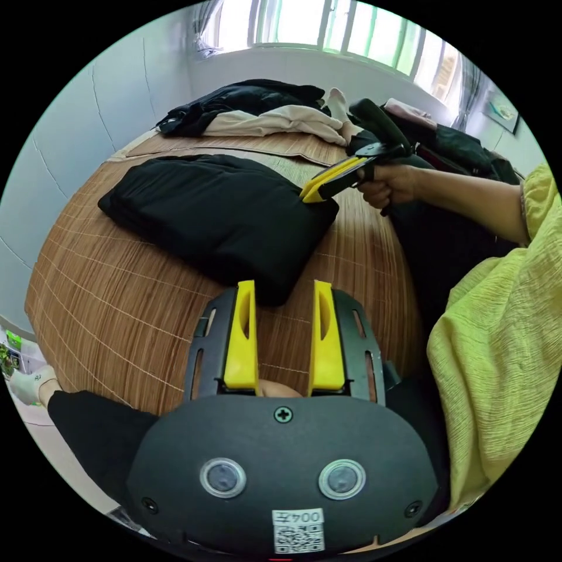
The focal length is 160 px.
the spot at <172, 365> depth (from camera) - 20.4 centimetres.
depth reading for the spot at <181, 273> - 26.0 centimetres.
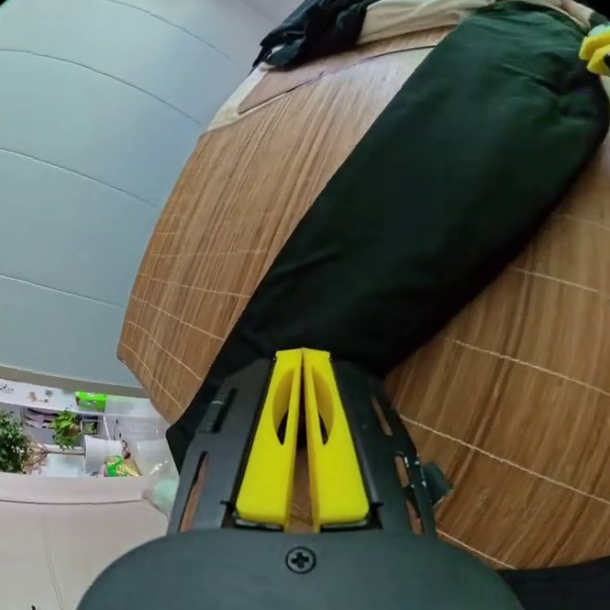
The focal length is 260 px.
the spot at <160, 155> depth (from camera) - 132.6 centimetres.
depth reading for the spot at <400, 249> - 21.6 centimetres.
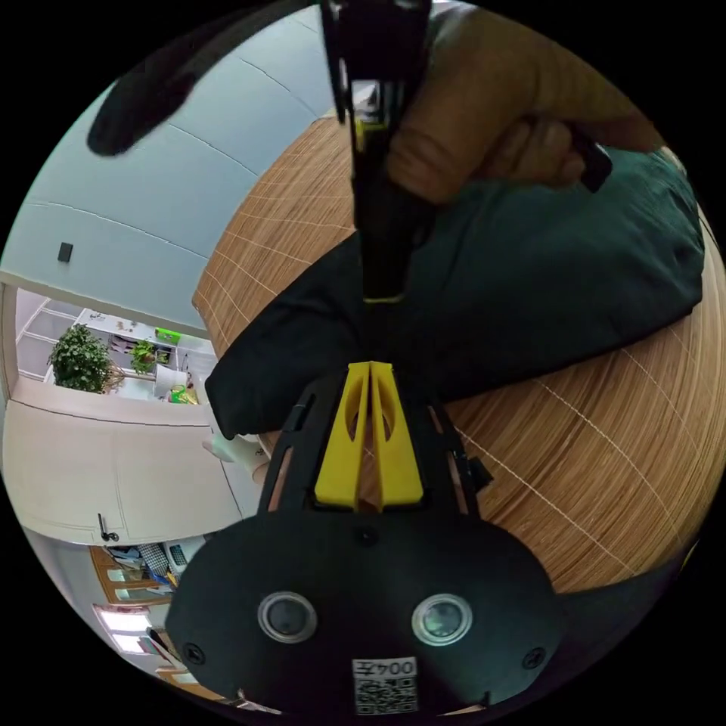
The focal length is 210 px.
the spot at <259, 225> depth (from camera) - 46.2 centimetres.
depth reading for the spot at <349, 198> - 30.5 centimetres.
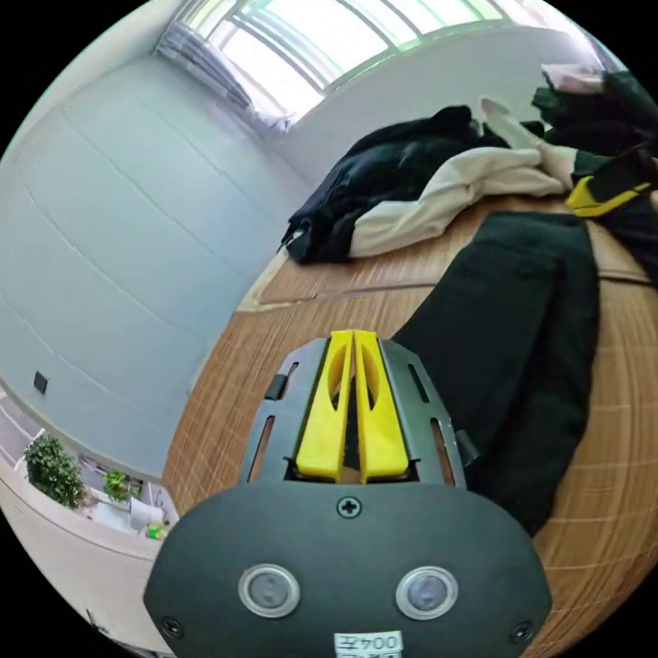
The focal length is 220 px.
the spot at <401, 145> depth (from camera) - 62.4 centimetres.
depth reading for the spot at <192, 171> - 134.3 centimetres.
